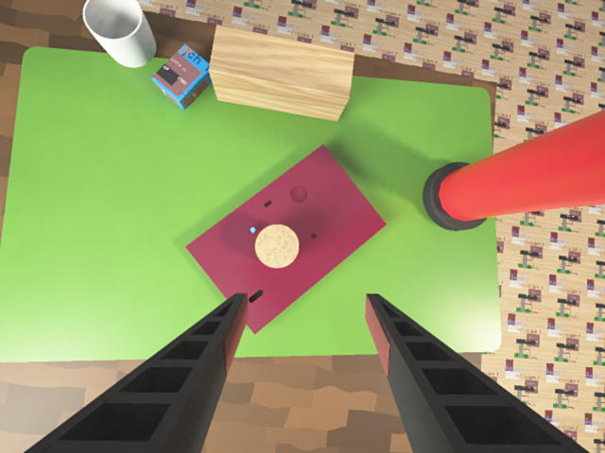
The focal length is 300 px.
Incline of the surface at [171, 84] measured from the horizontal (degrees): 0
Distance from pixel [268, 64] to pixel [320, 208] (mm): 169
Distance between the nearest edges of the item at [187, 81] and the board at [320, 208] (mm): 139
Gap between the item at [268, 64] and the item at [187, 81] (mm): 6
